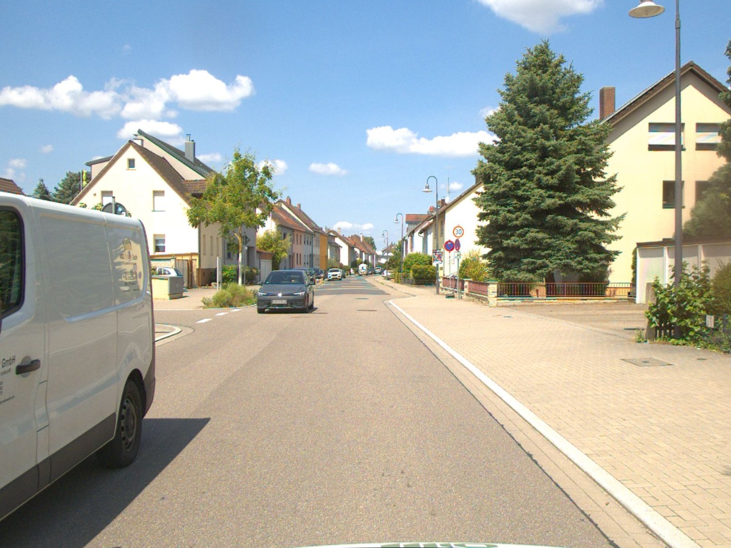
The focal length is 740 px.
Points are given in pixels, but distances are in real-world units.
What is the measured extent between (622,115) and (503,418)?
31.5m

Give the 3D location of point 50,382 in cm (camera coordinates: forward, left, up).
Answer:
(429, 179, -59)

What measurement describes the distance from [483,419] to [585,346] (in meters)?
6.91

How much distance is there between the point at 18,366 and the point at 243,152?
31.3 metres

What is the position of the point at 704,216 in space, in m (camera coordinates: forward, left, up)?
(29.66, -13.90, 2.25)

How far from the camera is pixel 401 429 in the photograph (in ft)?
24.0

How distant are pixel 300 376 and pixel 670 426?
5.34 m

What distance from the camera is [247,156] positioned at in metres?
34.6

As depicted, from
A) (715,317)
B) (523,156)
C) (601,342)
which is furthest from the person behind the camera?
(523,156)

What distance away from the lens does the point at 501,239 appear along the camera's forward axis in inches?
1241

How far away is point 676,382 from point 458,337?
7.37 metres

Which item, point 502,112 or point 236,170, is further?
point 236,170

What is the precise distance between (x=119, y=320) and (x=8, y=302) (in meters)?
1.87

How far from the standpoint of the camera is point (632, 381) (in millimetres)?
9775

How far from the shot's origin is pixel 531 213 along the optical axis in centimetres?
3080

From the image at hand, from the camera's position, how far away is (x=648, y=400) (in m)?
8.40

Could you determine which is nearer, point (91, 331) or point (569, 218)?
point (91, 331)

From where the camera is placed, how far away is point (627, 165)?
119ft

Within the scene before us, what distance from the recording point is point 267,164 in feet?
116

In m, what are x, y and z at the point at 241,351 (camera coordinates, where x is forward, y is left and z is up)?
(14.40, 2.39, -1.42)

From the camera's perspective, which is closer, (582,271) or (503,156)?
(503,156)

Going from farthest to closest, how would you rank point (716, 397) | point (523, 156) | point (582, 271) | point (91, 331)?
point (582, 271) → point (523, 156) → point (716, 397) → point (91, 331)

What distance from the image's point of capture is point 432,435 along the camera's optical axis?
273 inches
